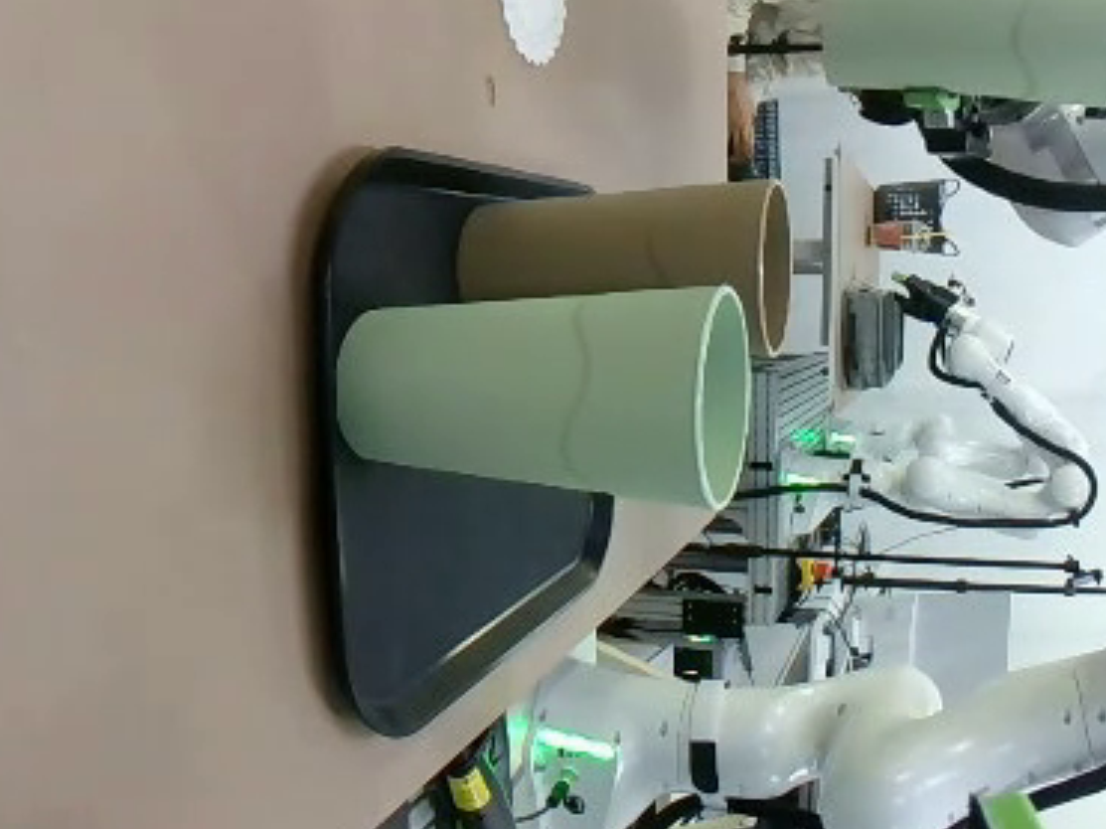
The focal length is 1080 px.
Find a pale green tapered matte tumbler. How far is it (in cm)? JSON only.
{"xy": [615, 395], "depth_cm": 37.0}
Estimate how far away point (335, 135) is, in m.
0.41
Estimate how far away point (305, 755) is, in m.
0.41
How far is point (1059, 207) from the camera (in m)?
0.68
